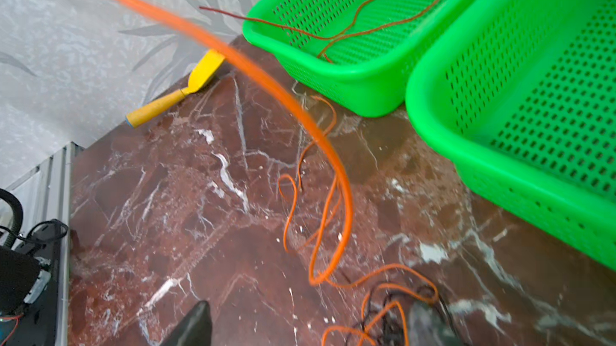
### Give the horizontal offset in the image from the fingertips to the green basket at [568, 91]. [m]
Estimate: 0.247 meters right.

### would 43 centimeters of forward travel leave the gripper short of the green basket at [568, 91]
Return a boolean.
False

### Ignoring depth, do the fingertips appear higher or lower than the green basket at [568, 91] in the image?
The fingertips are lower in the image.

